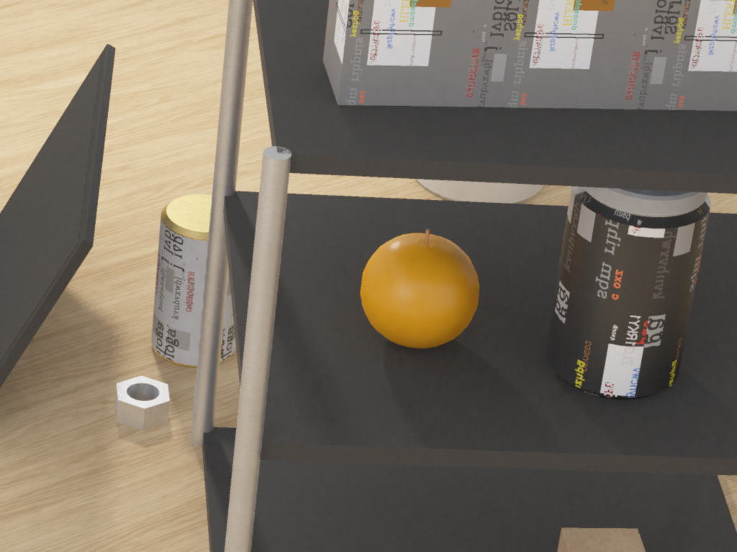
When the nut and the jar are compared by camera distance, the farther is the nut.
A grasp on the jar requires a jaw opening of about 0.3 ft.
